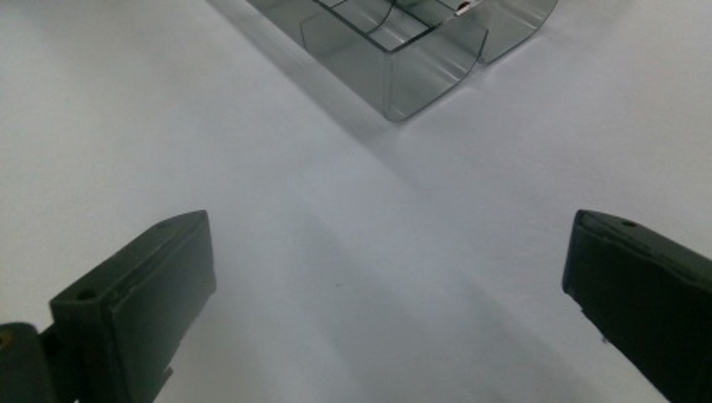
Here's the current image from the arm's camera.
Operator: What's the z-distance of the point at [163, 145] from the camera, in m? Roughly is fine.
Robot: 0.17
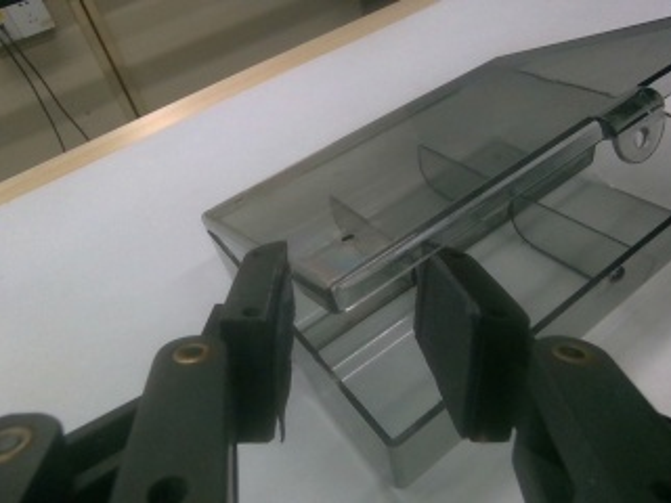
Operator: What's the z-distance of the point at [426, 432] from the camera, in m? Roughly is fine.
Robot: 0.12
